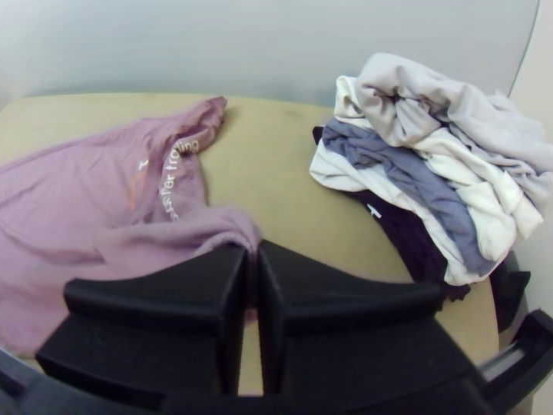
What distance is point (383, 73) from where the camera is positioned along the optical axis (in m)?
0.201

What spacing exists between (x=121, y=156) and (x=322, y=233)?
1.057 ft

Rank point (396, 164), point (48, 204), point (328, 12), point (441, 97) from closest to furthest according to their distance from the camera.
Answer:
point (441, 97), point (396, 164), point (48, 204), point (328, 12)

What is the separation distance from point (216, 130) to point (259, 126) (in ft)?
0.241

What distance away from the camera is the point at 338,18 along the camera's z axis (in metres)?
0.391

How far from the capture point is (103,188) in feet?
1.050

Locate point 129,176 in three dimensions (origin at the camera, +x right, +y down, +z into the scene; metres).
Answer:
(-0.212, -0.041, 0.338)

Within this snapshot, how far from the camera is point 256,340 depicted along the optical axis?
22.6 centimetres

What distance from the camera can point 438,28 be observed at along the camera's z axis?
372 mm

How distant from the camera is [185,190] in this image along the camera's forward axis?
1.068ft

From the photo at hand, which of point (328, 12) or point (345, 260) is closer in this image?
point (345, 260)

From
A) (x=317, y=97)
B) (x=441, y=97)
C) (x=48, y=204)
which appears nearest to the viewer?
(x=441, y=97)

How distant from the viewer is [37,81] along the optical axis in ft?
1.486

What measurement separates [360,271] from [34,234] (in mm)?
435

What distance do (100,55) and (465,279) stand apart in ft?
2.512

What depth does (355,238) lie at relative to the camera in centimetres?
31.4

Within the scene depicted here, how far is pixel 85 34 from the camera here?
0.384 m

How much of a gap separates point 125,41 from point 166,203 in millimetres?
415

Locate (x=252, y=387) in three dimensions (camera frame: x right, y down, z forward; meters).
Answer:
(-0.018, 0.166, 0.200)

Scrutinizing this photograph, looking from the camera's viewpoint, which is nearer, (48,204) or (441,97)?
(441,97)

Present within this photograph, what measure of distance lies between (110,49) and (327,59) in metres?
0.484

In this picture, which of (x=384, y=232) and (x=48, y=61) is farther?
(x=48, y=61)

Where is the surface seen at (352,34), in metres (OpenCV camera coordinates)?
(0.156, -0.326, 0.414)
